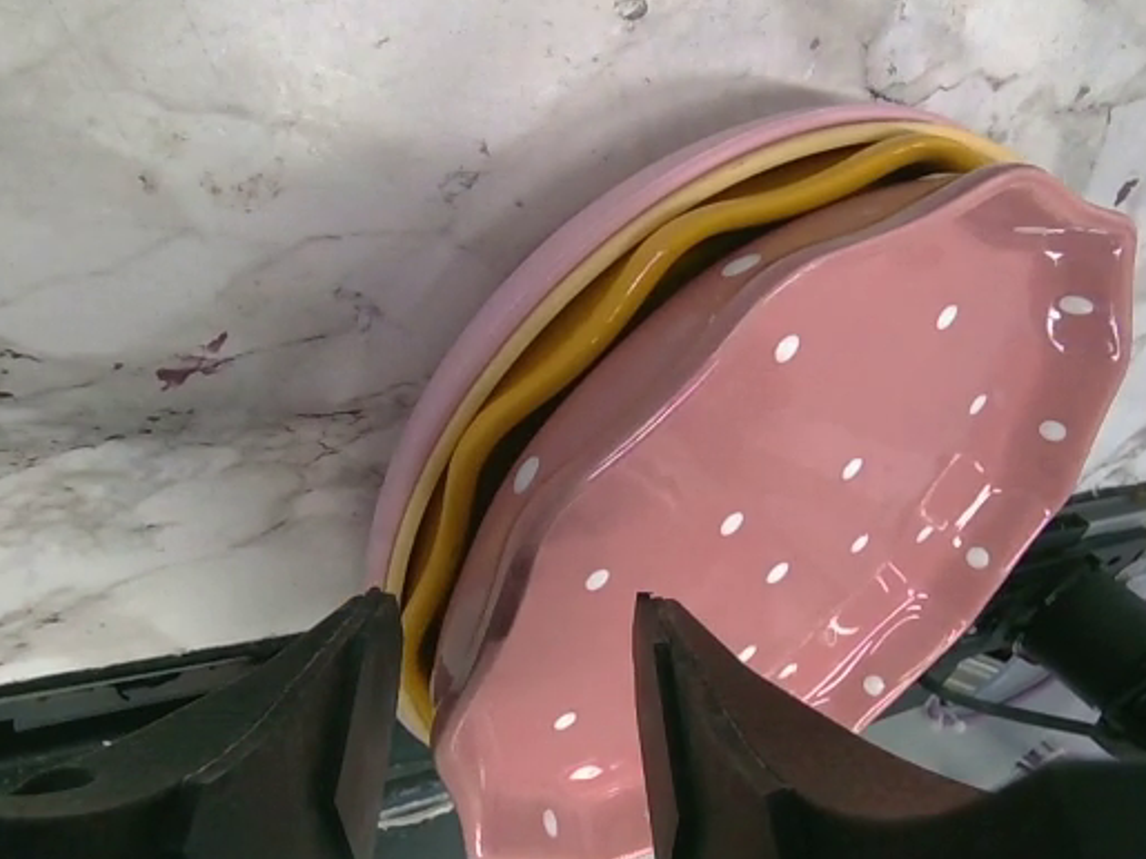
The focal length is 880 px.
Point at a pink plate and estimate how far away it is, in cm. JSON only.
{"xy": [826, 448], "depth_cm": 19.4}
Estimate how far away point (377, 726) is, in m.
0.129
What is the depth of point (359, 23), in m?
0.136
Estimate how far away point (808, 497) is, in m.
0.203
